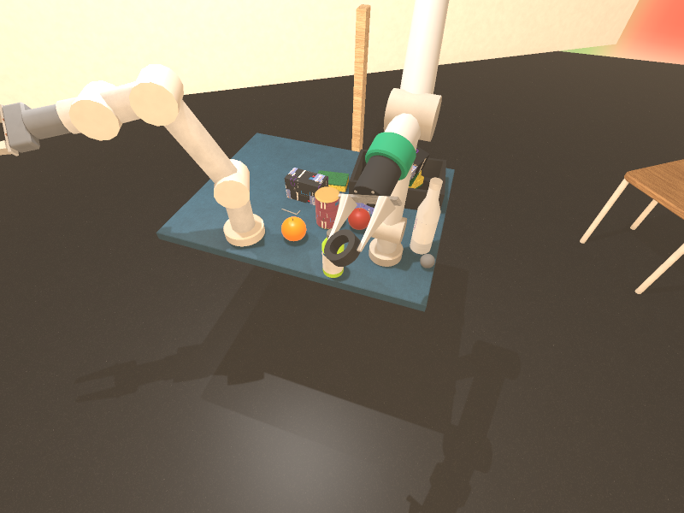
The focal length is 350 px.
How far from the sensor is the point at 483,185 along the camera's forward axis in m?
2.387

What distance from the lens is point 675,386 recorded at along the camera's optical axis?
1454 millimetres

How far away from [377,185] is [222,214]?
2.455 feet

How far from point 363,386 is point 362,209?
30.89 inches

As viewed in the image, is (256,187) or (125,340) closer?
(256,187)

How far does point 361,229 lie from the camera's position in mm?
1056

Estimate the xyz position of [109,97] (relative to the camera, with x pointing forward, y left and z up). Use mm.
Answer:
(719, 477, 326)

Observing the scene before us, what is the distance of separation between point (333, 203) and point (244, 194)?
251 mm

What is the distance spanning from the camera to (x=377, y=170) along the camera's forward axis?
1.692 feet

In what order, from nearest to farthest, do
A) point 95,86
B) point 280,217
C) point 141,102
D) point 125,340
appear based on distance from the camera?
point 141,102 → point 95,86 → point 280,217 → point 125,340

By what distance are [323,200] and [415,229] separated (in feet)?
0.884

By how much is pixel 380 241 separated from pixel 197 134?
1.675 feet

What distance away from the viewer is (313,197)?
1.127 m

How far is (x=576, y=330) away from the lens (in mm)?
1631

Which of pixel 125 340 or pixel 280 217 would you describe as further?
pixel 125 340

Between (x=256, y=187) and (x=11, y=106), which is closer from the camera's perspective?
(x=11, y=106)

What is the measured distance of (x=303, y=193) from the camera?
113.5 cm

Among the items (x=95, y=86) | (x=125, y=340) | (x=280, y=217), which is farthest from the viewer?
(x=125, y=340)

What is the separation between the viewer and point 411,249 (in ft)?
3.337

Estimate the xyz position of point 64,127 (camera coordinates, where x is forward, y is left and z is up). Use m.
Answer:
(0.742, 0.588, 0.273)

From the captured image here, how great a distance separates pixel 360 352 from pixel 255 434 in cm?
52.8

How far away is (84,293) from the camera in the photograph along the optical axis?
5.732 feet

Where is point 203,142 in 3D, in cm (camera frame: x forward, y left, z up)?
(80.2, 31.8, 26.2)
